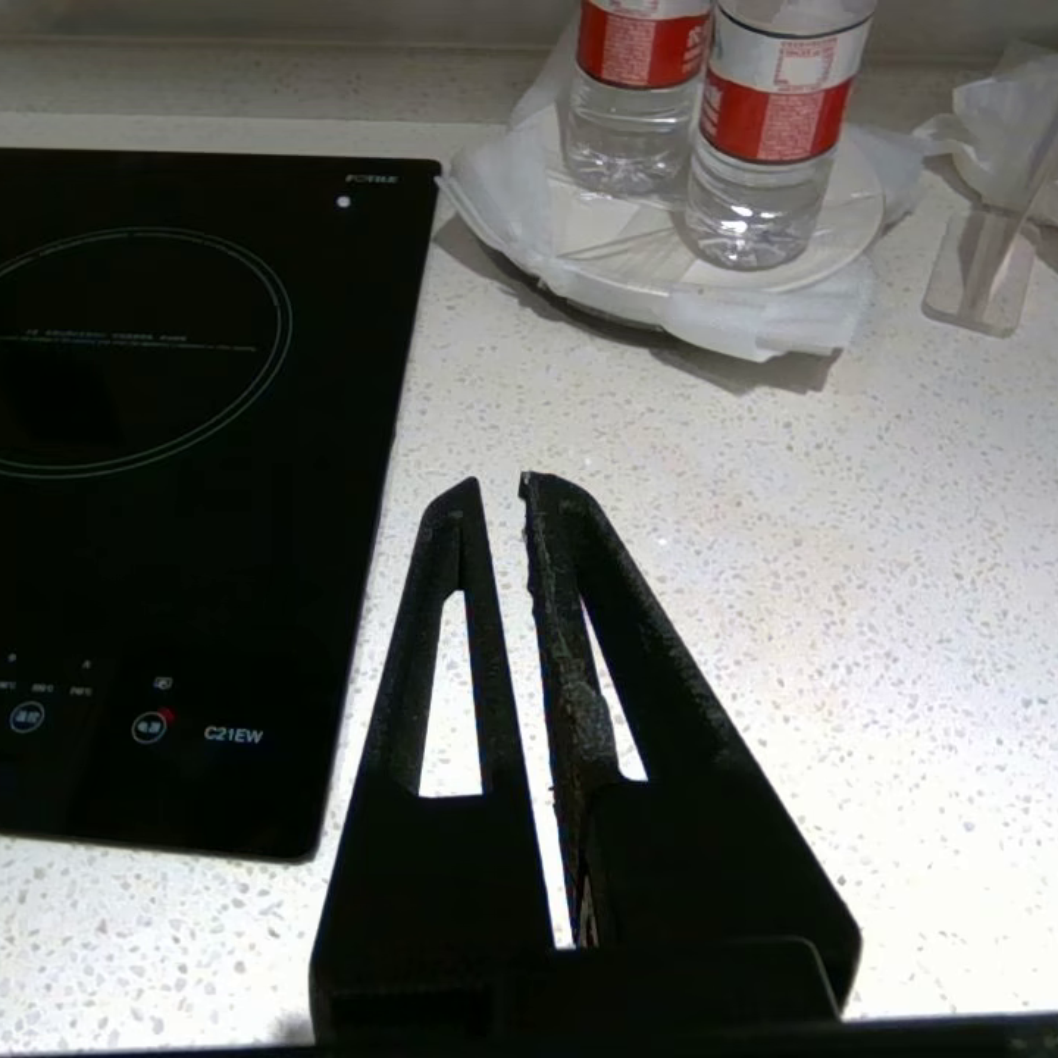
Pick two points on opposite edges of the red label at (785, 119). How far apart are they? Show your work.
True span ~ 5.7 cm
Opposite edges: (701, 113), (841, 124)
Apparent span = sqrt((841 - 701)**2 + (124 - 113)**2) = 140 px
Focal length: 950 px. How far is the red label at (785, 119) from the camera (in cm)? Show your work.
Depth = focal length * true span / apparent span = 950 * 5.7 / 140 = 38.7 cm
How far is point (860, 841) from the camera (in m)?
0.31
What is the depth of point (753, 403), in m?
0.43
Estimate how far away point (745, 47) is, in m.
0.37
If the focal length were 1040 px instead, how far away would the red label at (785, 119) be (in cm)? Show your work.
Depth = focal length * true span / apparent span = 1040 * 5.7 / 140 = 42.3 cm
